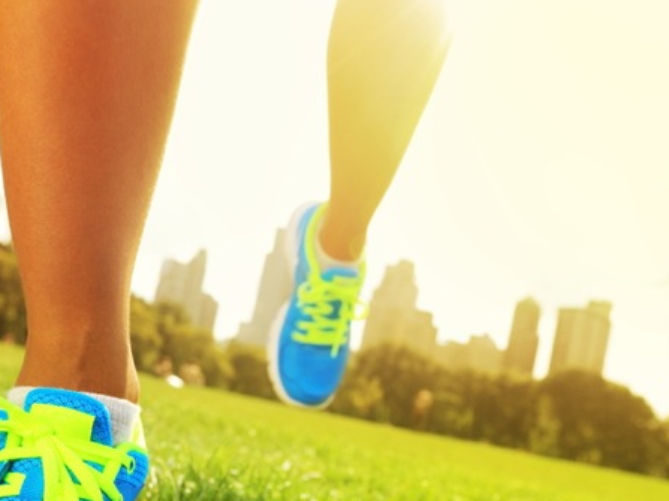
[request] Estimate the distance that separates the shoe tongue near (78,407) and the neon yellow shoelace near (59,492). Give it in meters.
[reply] About 0.044m.
